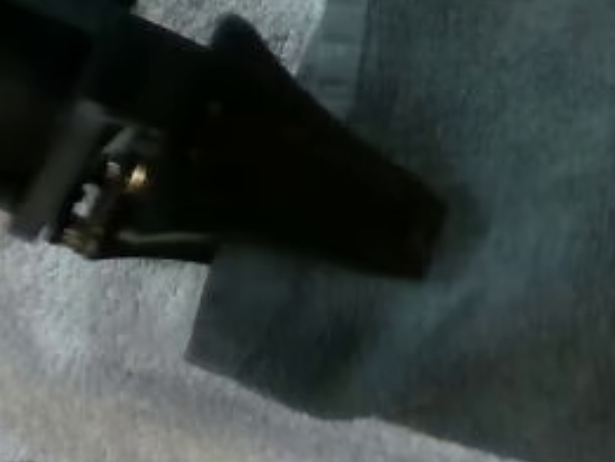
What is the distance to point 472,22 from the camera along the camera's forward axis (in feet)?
1.406

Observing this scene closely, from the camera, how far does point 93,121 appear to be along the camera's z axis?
0.316 m

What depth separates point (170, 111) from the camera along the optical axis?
0.320 meters

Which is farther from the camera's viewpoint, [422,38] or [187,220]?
[422,38]

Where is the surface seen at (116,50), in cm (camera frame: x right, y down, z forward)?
(-4.1, -3.9, 31.2)

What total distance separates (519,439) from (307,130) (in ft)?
0.349

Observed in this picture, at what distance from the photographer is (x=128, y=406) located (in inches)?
17.28

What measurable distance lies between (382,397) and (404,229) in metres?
0.055

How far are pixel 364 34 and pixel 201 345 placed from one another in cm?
10.7

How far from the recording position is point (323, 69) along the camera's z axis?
44.5 cm

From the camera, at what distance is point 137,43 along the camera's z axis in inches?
12.36

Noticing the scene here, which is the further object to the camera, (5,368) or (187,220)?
(5,368)

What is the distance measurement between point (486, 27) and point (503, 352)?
100 mm

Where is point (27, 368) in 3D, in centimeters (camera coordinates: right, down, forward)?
(-8.6, 4.2, 45.7)

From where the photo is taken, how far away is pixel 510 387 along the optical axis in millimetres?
390

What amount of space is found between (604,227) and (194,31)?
0.156 metres

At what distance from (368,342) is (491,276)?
40 mm

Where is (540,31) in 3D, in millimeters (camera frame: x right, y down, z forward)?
(69, -59, 418)

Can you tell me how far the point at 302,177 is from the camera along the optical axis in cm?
35.0

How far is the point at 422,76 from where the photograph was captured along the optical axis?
1.410ft
